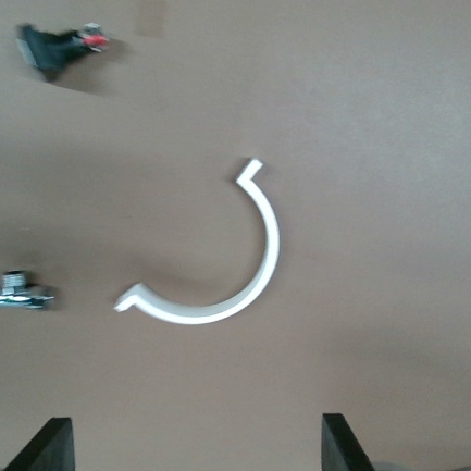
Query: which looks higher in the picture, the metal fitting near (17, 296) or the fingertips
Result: The metal fitting near (17, 296).
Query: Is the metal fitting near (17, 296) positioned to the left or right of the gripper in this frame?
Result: Left.
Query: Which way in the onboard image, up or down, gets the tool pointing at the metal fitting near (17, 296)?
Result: Up.
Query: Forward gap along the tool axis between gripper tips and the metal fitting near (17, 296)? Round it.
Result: 25 cm.
